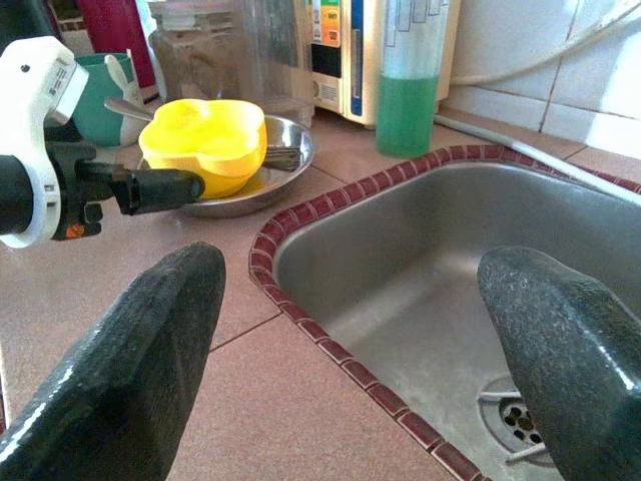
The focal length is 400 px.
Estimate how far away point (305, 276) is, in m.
0.356
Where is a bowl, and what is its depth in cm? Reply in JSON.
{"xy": [206, 139], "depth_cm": 34.7}
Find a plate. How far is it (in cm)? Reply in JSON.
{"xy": [284, 164], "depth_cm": 35.8}
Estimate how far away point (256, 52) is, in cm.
46.7
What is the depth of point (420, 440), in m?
0.175
